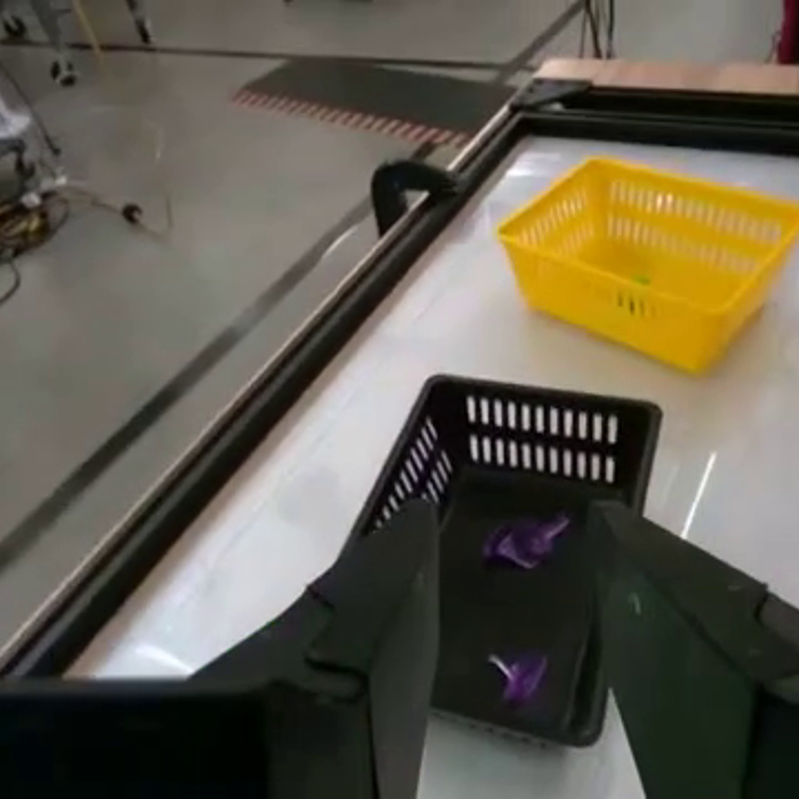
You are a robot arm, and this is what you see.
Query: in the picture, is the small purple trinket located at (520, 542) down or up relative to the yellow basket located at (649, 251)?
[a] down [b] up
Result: [a] down
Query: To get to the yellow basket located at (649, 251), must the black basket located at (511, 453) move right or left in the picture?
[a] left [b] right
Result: [b] right
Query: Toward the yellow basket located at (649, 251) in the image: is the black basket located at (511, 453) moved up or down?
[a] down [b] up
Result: [b] up
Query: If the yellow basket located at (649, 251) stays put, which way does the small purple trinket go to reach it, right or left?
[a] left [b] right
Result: [b] right
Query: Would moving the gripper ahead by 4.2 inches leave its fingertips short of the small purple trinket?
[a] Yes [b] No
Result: [a] Yes
